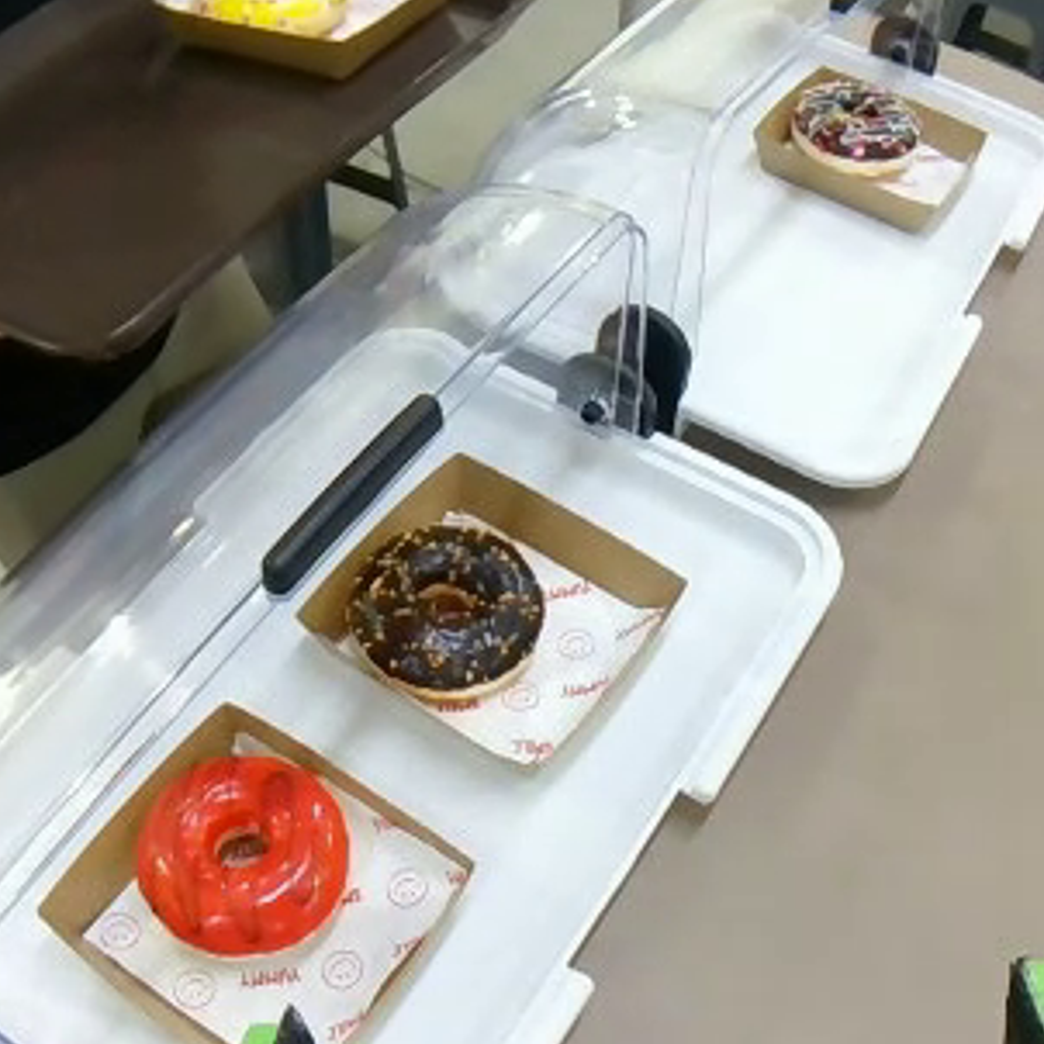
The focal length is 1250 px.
Suppose the robot wants the red donut at (243, 841) dead centre in its view. Should it rotate the camera left or right?
1) left
2) right
Answer: 1
If I want a cropped picture showing the chocolate donut at (451, 606) without the red donut at (243, 841), should I cut from the right or left side?
1) right
2) left
Answer: 2
